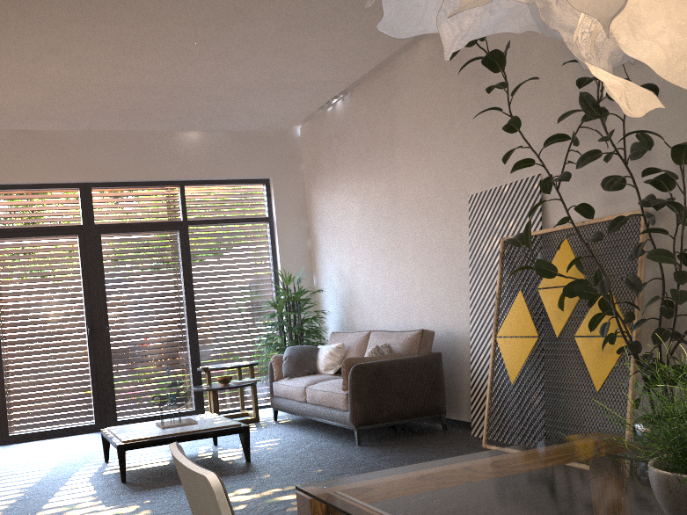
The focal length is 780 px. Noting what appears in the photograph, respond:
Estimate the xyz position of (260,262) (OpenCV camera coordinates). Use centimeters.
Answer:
(-106, 6, 996)

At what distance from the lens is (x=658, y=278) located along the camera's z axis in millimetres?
4384

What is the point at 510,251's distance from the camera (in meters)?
6.06

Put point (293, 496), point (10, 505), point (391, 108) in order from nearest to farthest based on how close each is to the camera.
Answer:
point (293, 496) < point (10, 505) < point (391, 108)

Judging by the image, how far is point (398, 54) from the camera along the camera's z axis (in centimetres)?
760

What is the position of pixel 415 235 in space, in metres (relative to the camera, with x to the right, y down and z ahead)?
(0.70, -0.21, 7.57)

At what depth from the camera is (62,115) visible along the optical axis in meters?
8.08

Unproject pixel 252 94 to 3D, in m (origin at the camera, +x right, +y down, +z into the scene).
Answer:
(-0.92, -1.66, 8.01)

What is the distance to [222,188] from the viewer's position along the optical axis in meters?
9.85

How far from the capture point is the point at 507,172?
244 inches

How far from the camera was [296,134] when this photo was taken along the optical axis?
10.1m

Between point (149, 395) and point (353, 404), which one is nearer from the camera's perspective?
point (353, 404)

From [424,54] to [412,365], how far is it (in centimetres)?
284

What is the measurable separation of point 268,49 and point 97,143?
10.8 ft

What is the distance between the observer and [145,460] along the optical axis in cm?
665

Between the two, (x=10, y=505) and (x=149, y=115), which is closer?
(x=10, y=505)

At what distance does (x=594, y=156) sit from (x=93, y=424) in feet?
22.0

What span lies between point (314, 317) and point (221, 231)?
1.66 meters

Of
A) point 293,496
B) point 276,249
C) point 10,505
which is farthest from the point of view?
point 276,249

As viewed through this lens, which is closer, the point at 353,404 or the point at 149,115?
the point at 353,404

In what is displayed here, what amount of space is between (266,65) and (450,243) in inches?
91.4

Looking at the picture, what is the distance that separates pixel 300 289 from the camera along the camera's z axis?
910cm

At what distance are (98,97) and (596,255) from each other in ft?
16.2
